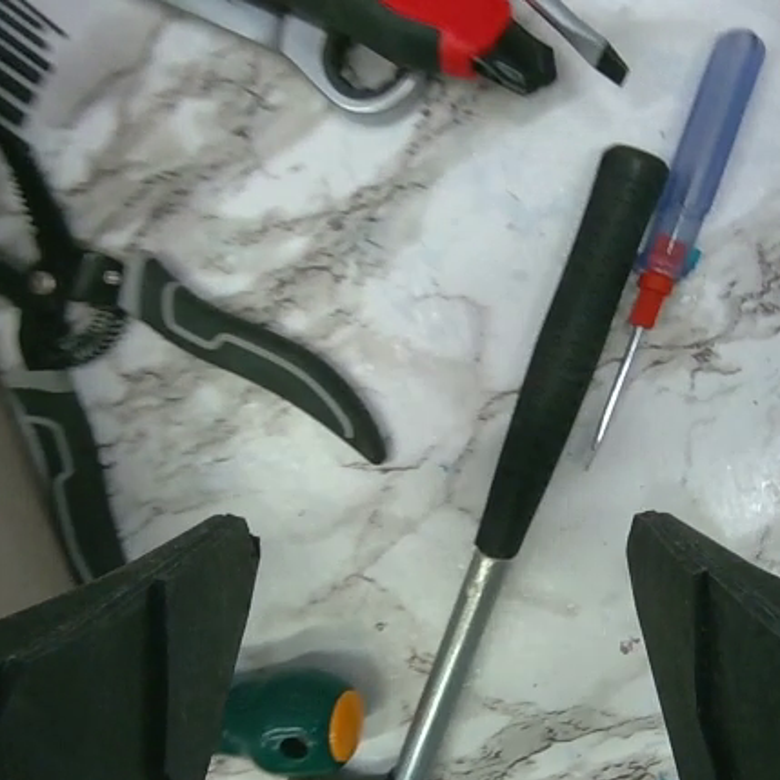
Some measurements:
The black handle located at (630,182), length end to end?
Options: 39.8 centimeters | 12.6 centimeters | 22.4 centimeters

12.6 centimeters

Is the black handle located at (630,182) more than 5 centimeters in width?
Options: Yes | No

No

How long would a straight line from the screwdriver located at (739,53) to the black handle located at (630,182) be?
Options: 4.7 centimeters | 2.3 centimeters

4.7 centimeters

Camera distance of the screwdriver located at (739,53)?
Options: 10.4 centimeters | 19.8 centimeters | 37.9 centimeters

19.8 centimeters

